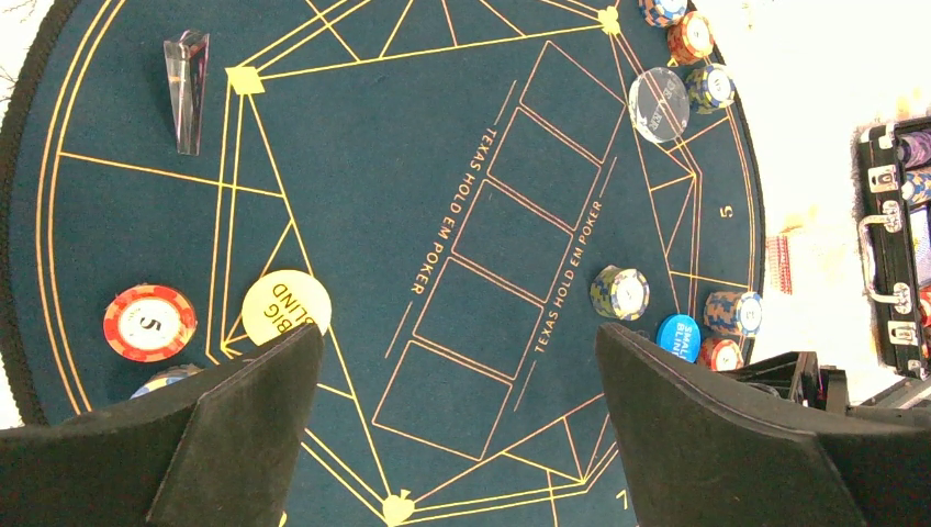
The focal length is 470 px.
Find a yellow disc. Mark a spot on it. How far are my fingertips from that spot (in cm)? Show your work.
Where the fingertips would meet: at (460, 328), depth ≈ 14.9 cm
Yellow disc: at (285, 302), depth ≈ 27.9 cm
Ahead = object depth − fingertip depth = 27.9 − 14.9 = 13.0 cm
Right of the fingertips ≈ -10.5 cm
Down from the fingertips ≈ 0.1 cm
Distance = √(ahead² + right² + down²) = √(13.0² + (-10.5)² + 0.1²) = 16.7 cm
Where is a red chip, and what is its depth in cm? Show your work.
Pixel: (149, 318)
Edge pixels: (149, 286), (149, 361)
Size in the image = 361 − 286 = 75 px
Physical size ≈ 3.9 cm
Distance = focal length × physical size / size in the image = 470 × 3.9 / 75 = 24.4 cm
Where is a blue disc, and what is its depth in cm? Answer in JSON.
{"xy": [680, 334], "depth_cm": 41.7}
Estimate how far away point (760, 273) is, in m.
0.473
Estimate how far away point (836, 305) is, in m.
0.538
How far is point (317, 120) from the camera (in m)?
0.292
